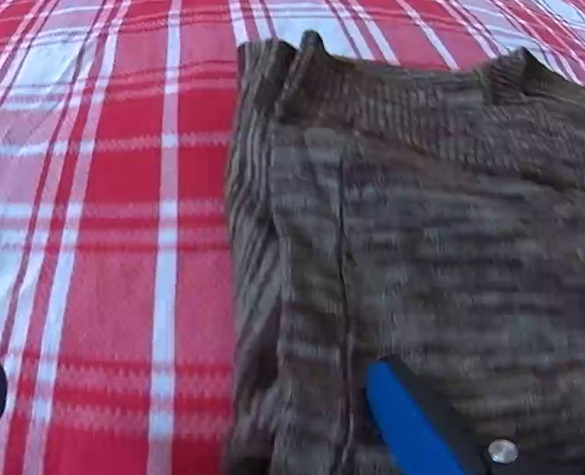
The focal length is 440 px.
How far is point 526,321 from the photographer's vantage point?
5.62 inches

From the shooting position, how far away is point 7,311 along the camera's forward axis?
0.135m

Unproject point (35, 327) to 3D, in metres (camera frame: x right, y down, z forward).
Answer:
(-0.091, 0.033, 0.133)

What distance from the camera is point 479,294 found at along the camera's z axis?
0.147 meters

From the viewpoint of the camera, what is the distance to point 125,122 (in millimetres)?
196

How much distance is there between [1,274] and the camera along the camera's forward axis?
14.3 centimetres

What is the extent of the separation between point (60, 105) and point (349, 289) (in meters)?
0.179

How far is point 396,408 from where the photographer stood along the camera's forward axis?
3.87 inches

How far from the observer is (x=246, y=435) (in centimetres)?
10.9

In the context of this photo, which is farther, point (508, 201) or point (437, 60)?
point (437, 60)

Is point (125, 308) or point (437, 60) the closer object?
point (125, 308)

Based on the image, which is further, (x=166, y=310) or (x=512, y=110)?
(x=512, y=110)

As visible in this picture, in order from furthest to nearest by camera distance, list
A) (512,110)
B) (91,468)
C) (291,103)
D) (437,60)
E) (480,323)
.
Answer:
(437,60)
(512,110)
(291,103)
(480,323)
(91,468)

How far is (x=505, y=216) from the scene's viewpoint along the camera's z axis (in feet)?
0.551

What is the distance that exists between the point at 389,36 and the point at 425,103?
0.251 ft

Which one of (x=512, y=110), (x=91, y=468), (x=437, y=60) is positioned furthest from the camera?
(x=437, y=60)

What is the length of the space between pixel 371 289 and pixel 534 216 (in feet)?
0.297

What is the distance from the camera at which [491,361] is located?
133 millimetres

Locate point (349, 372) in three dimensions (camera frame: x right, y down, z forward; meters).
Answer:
(0.018, 0.039, 0.124)

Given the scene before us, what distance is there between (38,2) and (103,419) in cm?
35.2

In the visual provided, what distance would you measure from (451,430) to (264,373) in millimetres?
57

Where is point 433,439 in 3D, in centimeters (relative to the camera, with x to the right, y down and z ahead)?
(3.2, 4.1, 8.1)

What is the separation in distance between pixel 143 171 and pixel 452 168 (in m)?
0.135
